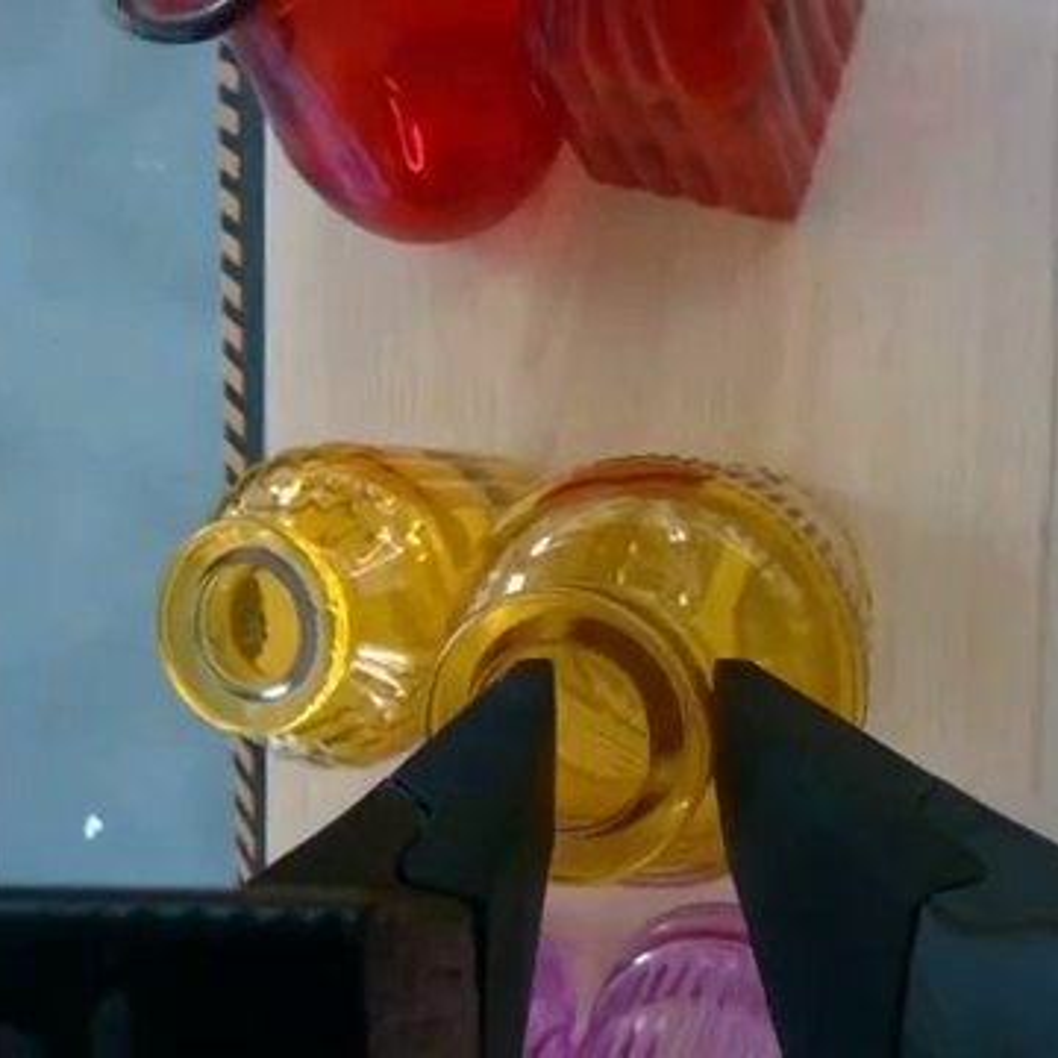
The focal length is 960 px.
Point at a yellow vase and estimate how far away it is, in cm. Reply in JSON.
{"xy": [312, 586], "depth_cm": 15.5}
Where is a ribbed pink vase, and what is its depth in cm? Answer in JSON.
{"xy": [680, 1009], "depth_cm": 22.2}
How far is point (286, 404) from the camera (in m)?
0.262
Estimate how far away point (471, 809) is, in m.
0.069
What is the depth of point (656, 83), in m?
0.176
